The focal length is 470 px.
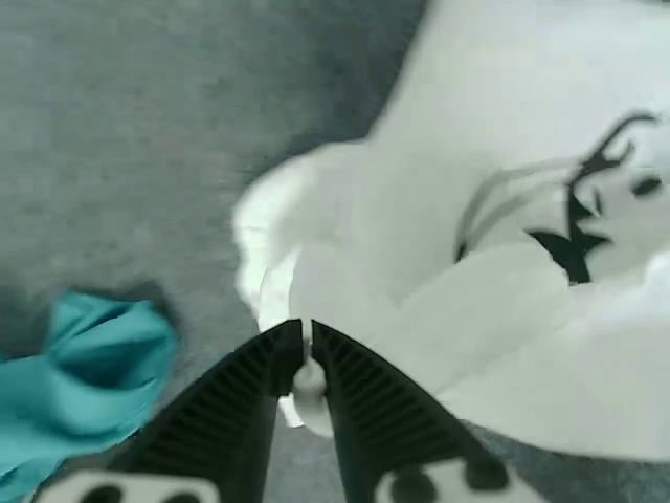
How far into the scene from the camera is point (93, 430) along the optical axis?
9.56 inches

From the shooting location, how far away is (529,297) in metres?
0.204

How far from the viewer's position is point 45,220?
26.1 cm

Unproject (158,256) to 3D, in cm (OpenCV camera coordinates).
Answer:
(-9.5, 0.2, 25.5)

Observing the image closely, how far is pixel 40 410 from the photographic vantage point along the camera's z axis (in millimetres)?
241

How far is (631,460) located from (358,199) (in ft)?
0.610

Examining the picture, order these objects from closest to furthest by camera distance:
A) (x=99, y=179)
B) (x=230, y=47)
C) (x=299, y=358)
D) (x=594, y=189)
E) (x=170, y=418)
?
(x=170, y=418)
(x=299, y=358)
(x=594, y=189)
(x=230, y=47)
(x=99, y=179)

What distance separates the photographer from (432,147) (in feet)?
0.690

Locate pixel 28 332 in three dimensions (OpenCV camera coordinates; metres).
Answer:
(-0.179, 0.047, 0.277)

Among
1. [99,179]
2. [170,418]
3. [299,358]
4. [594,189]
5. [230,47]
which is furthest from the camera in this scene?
[99,179]

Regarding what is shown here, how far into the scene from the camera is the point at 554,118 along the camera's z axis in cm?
20.1

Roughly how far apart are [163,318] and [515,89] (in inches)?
8.24

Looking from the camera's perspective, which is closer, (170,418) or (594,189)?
(170,418)

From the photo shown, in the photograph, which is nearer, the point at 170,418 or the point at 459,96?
the point at 170,418

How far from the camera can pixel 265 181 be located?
0.237 metres

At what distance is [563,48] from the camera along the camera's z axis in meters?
0.197

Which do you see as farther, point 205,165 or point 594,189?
point 205,165

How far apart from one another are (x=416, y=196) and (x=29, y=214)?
21.0cm

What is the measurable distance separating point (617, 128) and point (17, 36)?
0.289 m

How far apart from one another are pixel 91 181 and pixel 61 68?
2.28 inches

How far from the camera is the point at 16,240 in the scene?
0.874 feet

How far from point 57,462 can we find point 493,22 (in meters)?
0.325

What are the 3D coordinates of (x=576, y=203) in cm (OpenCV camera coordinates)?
(10.3, -2.0, 20.3)
